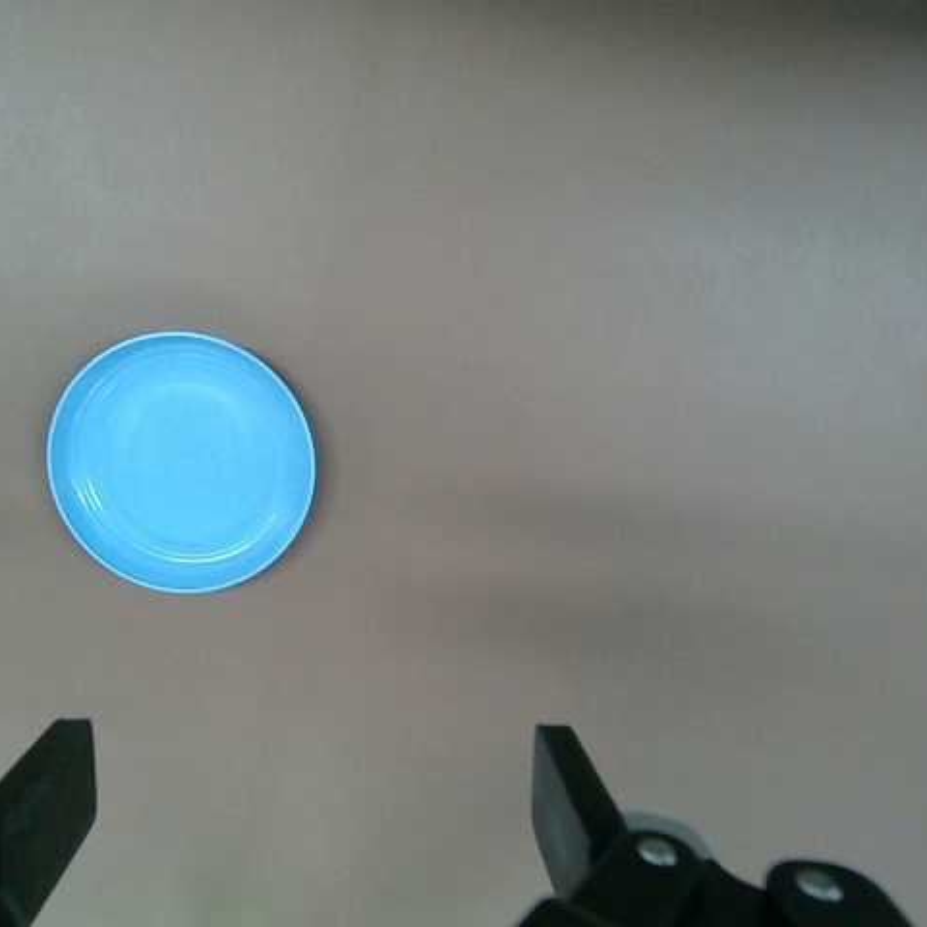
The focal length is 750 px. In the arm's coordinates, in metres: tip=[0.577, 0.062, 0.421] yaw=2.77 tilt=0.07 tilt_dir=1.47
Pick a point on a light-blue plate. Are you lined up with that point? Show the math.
Light-blue plate: at (182, 468)
Where the gripper would land: (339, 443)
Offset right in the picture ≈ -0.119 m
Offset up in the picture ≈ -0.015 m
Picture right, in the arm's axes = (cos(yaw), sin(yaw)) = (cos(2.77), sin(2.77)) = (-0.932, 0.363)
Picture up, in the arm's axes = (-sin(yaw), cos(yaw)) = (-0.363, -0.932)
Move = offset right × picture right + offset up × picture up = -0.119 × (-0.932, 0.363) + (-0.015) × (-0.363, -0.932) = (0.116, -0.029) m
Goal = tip + move = (0.577, 0.062) + (0.116, -0.029) = (0.693, 0.033) m
Distance to move = √(0.116² + (-0.029)²) = 0.120 m
Lined up (within 0.02 m)? 0.120 ≥ 0.02, so no
